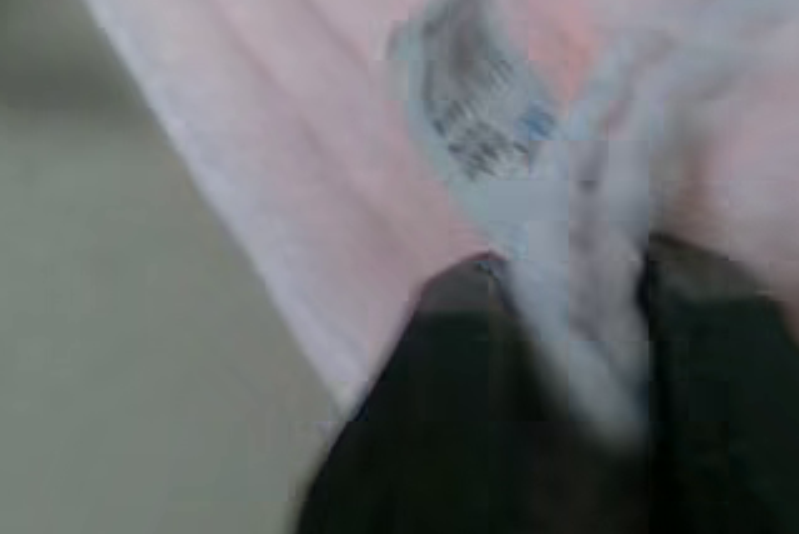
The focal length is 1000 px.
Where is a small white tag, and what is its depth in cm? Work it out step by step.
Location: (479, 106)
Edges: (417, 137), (539, 79)
Size in the image = √((539 − 417)² + (137 − 79)²) = 135 px
True size ≈ 1.5 cm
Distance = focal length × true size ÷ size in the image = 1000 × 1.5 ÷ 135 = 11.1 cm
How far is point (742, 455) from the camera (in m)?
0.06
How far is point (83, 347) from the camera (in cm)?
13.5
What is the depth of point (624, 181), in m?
0.09
